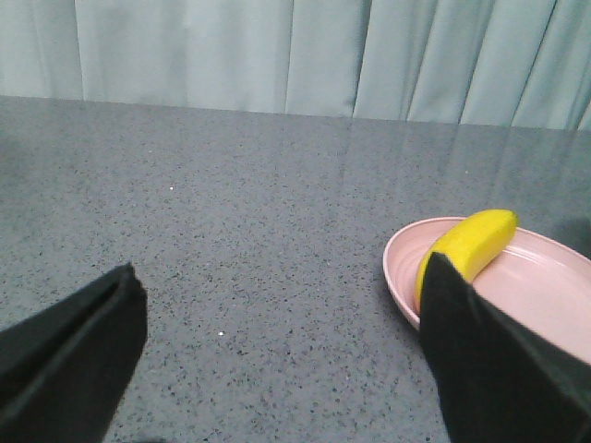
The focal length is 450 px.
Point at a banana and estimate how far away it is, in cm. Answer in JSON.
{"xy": [471, 245], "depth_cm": 37.4}
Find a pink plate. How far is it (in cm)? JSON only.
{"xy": [538, 281], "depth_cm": 40.5}
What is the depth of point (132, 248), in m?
0.402
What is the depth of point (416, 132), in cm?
73.9
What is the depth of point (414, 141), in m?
0.699
